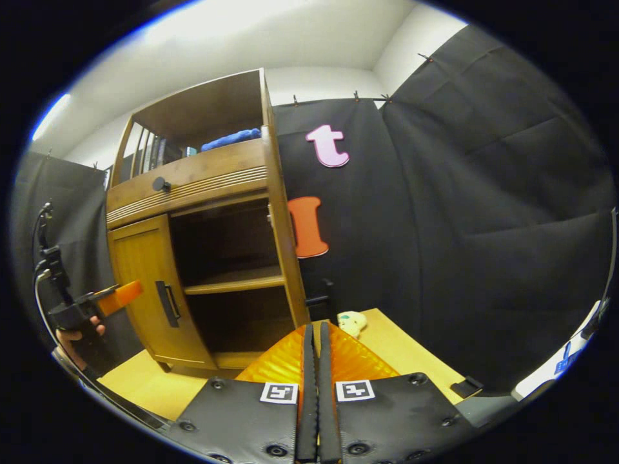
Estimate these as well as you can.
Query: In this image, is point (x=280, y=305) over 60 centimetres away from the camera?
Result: yes
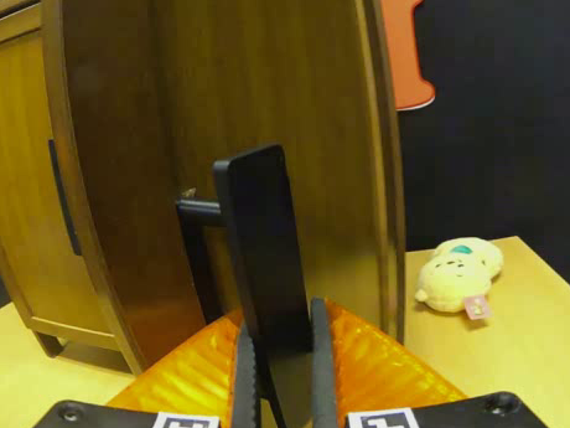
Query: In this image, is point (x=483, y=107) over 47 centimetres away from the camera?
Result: yes
